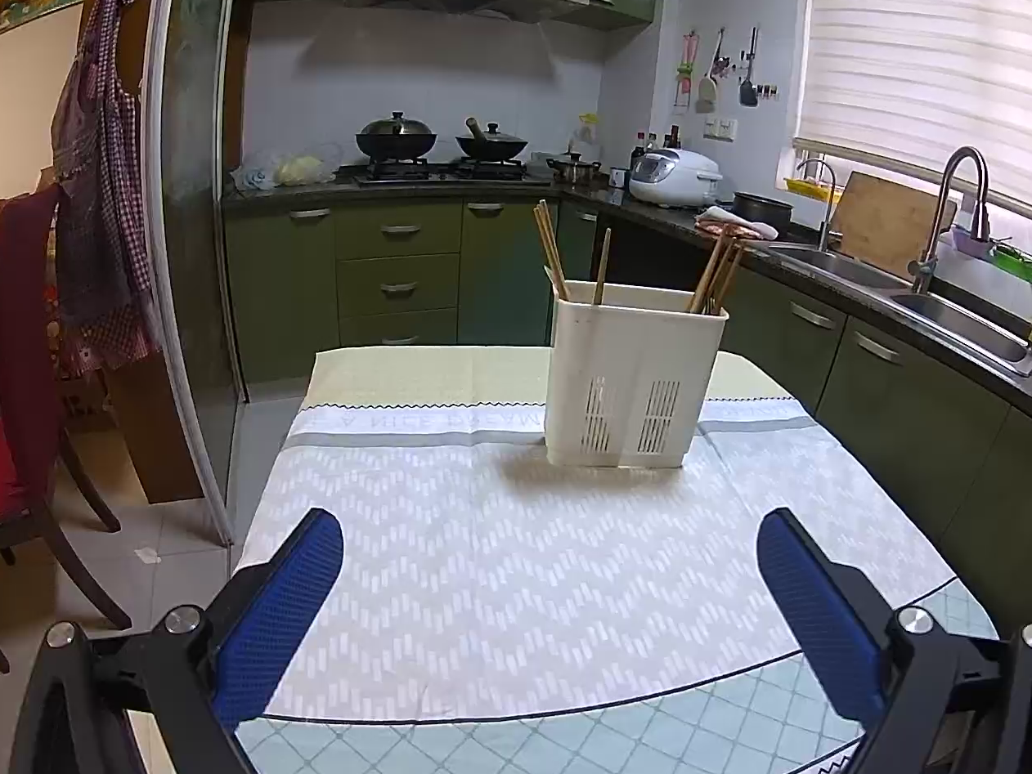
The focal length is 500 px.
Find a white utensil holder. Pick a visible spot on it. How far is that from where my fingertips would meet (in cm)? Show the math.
Where the fingertips would meet: at (547, 506), depth ≈ 13.1 cm
White utensil holder: at (632, 360), depth ≈ 40.9 cm
Ahead = object depth - fingertip depth = 40.9 - 13.1 = 27.8 cm
Right of the fingertips ≈ 6.9 cm
Down from the fingertips ≈ -4.7 cm
Straight-line distance = sqrt(ahead^2 + right^2 + down^2) = sqrt(27.8^2 + 6.9^2 + (-4.7)^2) = 29.0 cm
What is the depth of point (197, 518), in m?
1.179
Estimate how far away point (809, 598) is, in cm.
8.3
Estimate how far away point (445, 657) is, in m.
0.271
